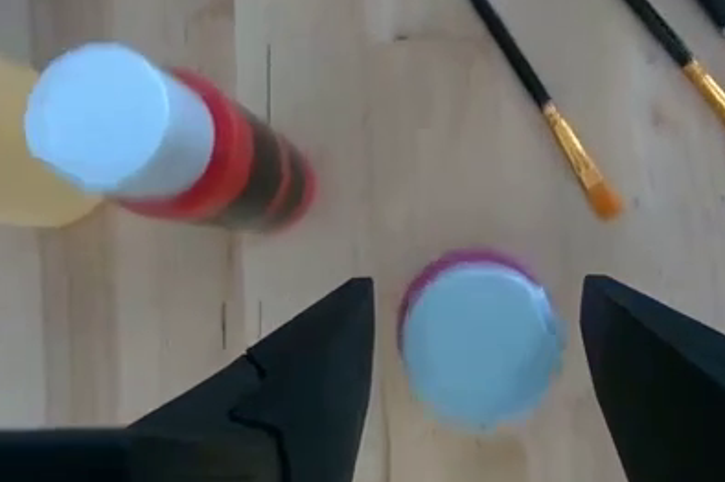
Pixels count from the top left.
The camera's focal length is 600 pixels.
1. Which side edge of the image, left or right, would the white cap @ (477, 337) reach if pushed sideways along the longest route out? Format: JSON
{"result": "left"}
2. If you rotated this photo by 180 degrees, would the white cap @ (477, 337) be the higher of the two, compared with the red white-capped bottle @ (151, 137)? Format: JSON
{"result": "yes"}
3. If the camera image is displayed rotated a half-turn, which side, left or right, would the red white-capped bottle @ (151, 137) be on relative to the white cap @ (477, 337)? Format: JSON
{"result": "right"}
4. Suppose two copies of the red white-capped bottle @ (151, 137) slid sideways at the same speed in opposite directions. Which way, right or left, is the one that exits the photo first going? Format: JSON
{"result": "left"}
